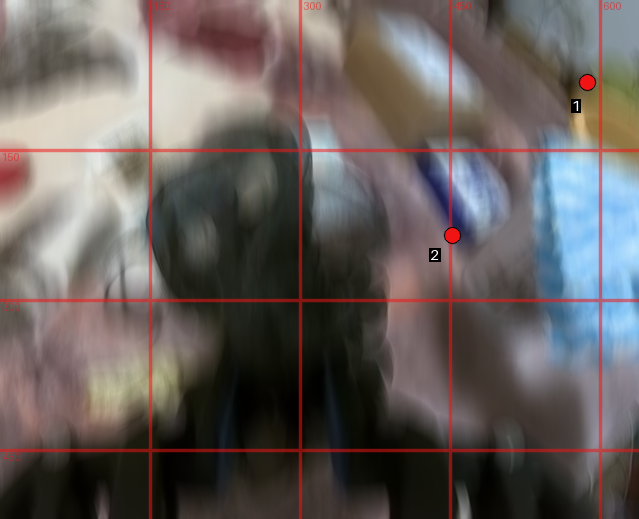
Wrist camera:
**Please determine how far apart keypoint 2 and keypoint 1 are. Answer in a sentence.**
It's about 106.1cm.

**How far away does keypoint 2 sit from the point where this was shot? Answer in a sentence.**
The camera is 35.4cm from keypoint 2.

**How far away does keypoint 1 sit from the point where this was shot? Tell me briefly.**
Looks like 92.4cm.

